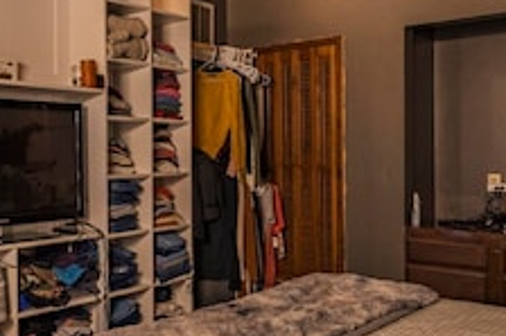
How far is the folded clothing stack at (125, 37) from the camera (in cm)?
318.7
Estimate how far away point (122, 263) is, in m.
3.182
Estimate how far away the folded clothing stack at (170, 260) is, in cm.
344.9
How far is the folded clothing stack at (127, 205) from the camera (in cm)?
321.3
